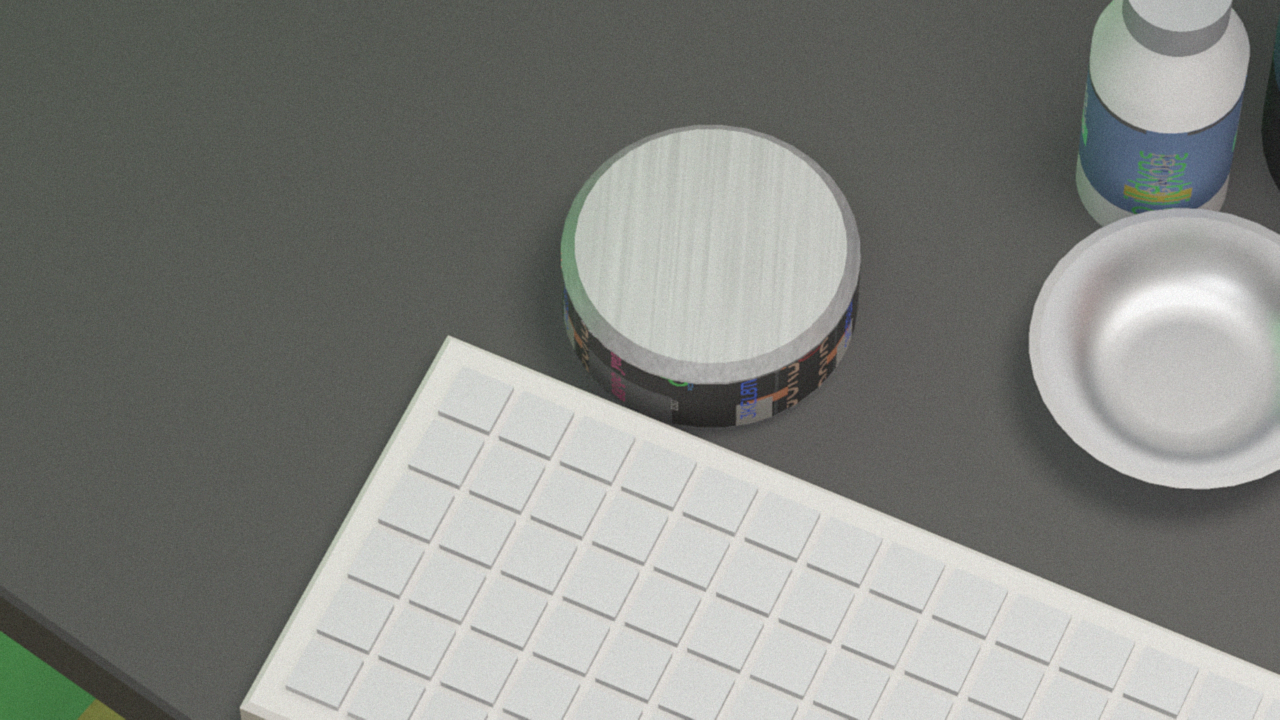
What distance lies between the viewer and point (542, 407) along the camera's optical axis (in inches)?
62.42

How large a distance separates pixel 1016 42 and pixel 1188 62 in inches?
4.48

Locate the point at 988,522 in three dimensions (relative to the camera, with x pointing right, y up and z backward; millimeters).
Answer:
(98, -46, -1586)

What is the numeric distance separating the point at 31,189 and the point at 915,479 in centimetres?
27.3

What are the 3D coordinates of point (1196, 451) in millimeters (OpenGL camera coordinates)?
(157, -26, -1592)

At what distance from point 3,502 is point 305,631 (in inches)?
3.97

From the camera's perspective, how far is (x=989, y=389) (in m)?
1.607

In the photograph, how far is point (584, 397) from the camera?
1.590 m

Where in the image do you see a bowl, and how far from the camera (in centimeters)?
(1167, 347), 160.9 centimeters

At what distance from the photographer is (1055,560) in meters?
1.580

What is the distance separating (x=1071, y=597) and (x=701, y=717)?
0.110 meters

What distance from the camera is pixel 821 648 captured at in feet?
5.078

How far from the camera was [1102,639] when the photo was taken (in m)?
1.549

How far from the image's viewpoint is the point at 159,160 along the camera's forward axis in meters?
1.646

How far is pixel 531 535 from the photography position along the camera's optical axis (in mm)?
1565
